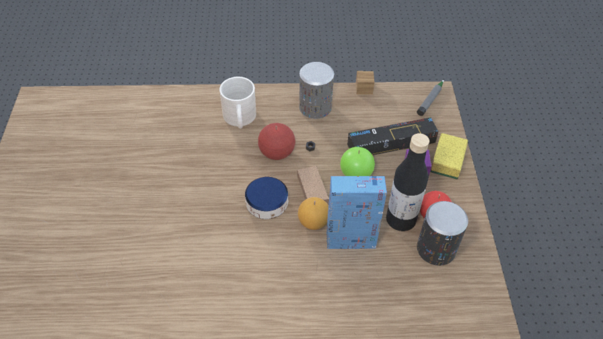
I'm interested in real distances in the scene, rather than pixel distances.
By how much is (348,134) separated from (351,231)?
0.859 feet

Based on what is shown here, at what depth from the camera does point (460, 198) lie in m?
1.243

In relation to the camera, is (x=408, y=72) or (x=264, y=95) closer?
(x=264, y=95)

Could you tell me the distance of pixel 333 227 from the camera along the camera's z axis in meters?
1.106

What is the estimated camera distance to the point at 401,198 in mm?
1117

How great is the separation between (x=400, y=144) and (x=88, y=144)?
670 millimetres

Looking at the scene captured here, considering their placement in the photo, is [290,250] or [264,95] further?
[264,95]

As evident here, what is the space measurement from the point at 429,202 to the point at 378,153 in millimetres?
191

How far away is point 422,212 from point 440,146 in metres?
0.178

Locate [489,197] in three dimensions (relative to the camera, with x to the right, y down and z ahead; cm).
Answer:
(69.5, 10.3, 227.2)

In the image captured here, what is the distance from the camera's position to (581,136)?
97.33 inches

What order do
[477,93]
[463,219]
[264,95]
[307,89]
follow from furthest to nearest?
[477,93] > [264,95] > [307,89] > [463,219]

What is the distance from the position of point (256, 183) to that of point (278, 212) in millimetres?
75

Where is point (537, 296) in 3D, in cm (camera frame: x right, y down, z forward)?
(77.4, 41.8, 201.6)

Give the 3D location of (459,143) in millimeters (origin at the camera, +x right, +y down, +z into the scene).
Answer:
(333, -55, 1293)

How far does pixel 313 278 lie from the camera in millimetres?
1124

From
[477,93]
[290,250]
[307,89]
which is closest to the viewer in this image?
[290,250]

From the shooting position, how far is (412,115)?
1390 millimetres

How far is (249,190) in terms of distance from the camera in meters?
1.206

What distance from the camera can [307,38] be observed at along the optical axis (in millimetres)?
2840

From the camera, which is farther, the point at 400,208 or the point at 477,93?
the point at 477,93

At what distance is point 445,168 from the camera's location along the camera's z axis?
4.136 feet

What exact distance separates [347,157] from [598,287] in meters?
1.275
